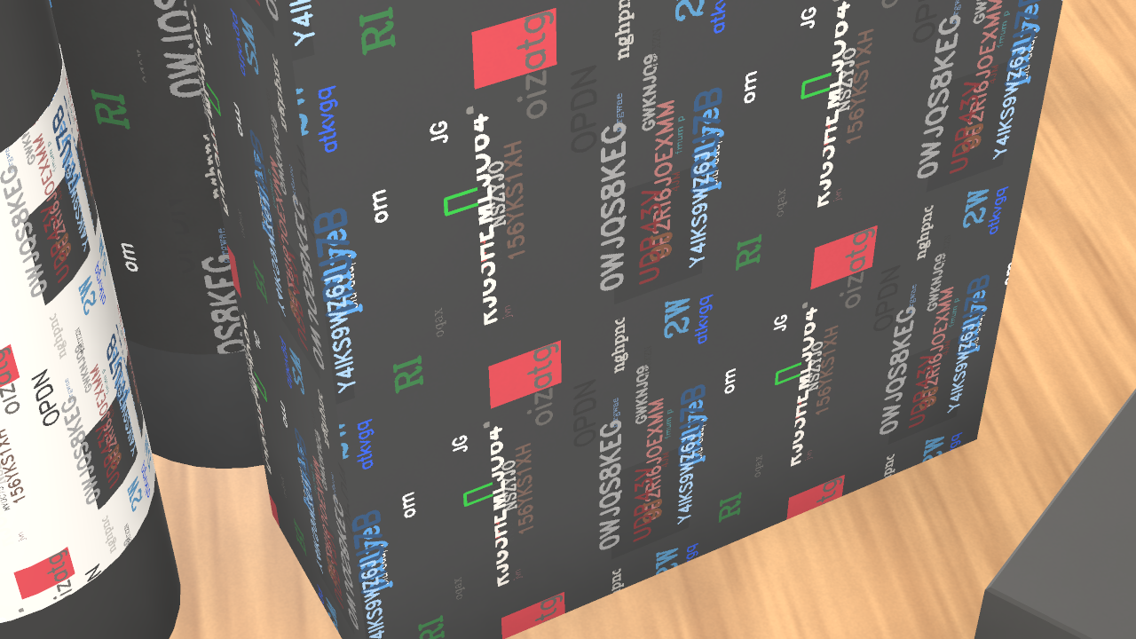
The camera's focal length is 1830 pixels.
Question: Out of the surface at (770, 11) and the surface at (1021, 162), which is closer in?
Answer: the surface at (770, 11)

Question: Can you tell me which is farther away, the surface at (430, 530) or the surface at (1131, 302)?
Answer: the surface at (1131, 302)

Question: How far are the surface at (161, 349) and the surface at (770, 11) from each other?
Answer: 18.1 cm

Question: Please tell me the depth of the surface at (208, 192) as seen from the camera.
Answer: 41.5 cm

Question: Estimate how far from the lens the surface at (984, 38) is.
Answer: 38.5 cm

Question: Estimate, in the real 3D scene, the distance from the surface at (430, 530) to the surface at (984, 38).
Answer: 15.7 cm

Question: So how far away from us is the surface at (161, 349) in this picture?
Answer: 44.7 cm

